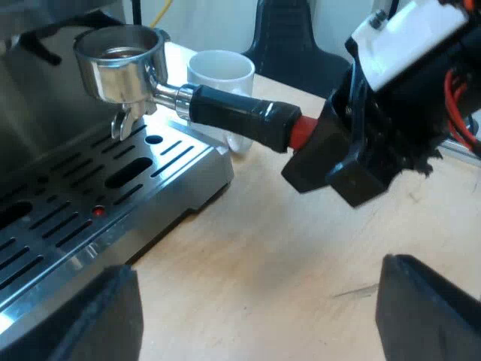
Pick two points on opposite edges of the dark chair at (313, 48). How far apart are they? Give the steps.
True size ≈ 25.8 cm
Edge pixels: (256, 27), (347, 61)
Size in pixels = √((347 − 256)² + (61 − 27)²) = 97 px
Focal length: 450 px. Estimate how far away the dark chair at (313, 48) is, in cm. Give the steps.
Distance = focal length × true size / size in pixels = 450 × 25.8 / 97 = 119.7 cm
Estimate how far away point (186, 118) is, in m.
0.327
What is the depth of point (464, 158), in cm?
60.0
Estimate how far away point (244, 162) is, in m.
0.560
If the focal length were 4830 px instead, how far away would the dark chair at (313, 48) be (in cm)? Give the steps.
Distance = focal length × true size / size in pixels = 4830 × 25.8 / 97 = 1284.7 cm
